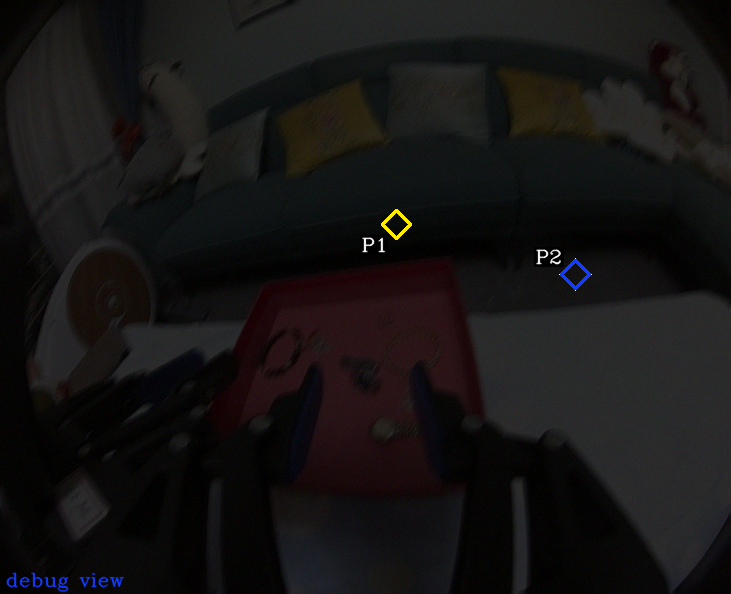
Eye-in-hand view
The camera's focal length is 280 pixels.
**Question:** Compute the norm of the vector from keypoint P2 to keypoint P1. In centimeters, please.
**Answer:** 66.7 centimetres.

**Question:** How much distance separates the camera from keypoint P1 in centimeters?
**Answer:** 76.3 centimetres.

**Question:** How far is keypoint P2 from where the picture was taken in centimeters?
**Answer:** 79.2 centimetres.

